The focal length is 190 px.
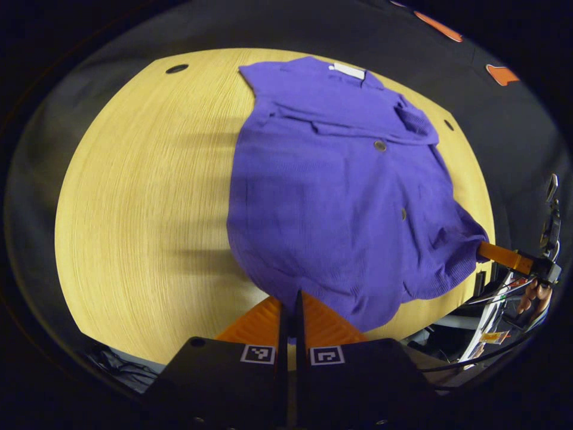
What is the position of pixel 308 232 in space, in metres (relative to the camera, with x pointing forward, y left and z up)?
(0.223, -0.026, -0.023)

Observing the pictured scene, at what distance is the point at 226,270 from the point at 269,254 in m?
0.05

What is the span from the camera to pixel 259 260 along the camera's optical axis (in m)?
0.20

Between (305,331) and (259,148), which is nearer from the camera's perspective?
(305,331)

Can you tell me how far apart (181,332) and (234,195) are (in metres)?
0.21

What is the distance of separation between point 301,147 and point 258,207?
11.4 centimetres

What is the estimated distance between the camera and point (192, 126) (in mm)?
232

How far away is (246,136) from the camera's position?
238 millimetres

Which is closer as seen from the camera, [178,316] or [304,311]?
[304,311]

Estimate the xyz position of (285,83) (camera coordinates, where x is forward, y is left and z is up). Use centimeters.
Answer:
(28.0, 0.5, 28.2)

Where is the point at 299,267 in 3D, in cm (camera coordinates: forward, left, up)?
(21.0, -1.5, -6.9)

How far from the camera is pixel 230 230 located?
0.685 ft

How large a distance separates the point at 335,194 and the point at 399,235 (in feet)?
0.39

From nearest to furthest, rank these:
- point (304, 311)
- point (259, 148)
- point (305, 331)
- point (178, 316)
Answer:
point (305, 331), point (304, 311), point (178, 316), point (259, 148)

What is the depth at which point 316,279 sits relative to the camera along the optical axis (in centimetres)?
20.9

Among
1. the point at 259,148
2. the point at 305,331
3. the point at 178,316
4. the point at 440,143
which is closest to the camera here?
the point at 305,331

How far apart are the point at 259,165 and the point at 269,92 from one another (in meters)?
0.17

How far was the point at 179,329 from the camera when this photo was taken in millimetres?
169

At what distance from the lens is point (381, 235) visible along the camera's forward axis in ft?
0.78

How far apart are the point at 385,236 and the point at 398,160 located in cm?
16.0

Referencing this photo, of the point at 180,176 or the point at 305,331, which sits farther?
the point at 180,176

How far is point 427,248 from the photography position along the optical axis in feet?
0.79

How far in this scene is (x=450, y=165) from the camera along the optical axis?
342 millimetres
